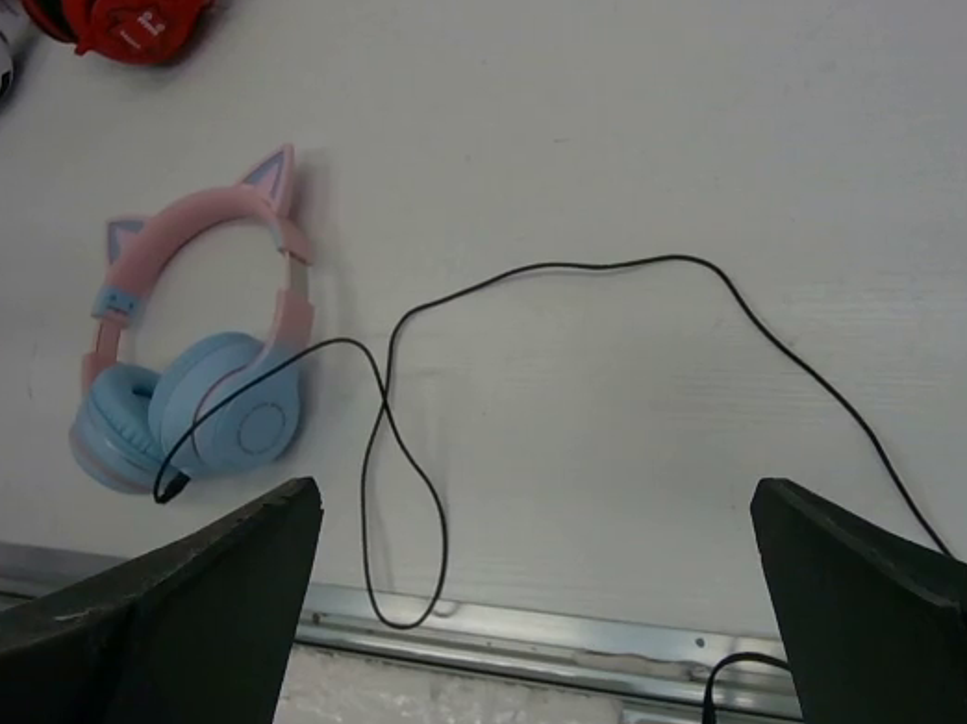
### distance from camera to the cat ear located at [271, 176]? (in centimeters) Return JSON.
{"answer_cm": 47.3}

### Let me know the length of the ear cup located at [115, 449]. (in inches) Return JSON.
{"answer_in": 3.0}

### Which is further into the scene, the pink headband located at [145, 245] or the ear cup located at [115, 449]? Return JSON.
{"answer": "pink headband"}

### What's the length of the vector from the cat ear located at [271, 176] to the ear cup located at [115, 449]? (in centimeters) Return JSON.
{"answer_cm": 19.4}

